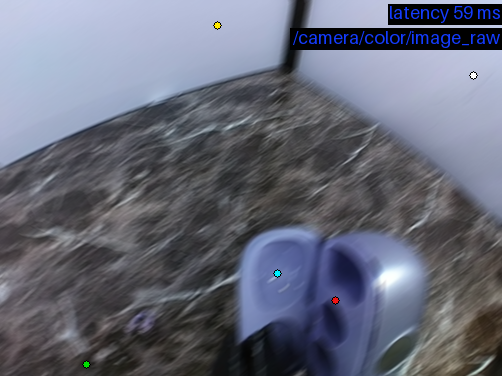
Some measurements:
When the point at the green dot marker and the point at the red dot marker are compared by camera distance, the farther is the point at the green dot marker.
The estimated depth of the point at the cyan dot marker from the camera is 85 millimeters.
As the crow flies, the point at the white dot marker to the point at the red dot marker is 578 millimeters.
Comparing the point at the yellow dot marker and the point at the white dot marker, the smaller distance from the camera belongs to the point at the white dot marker.
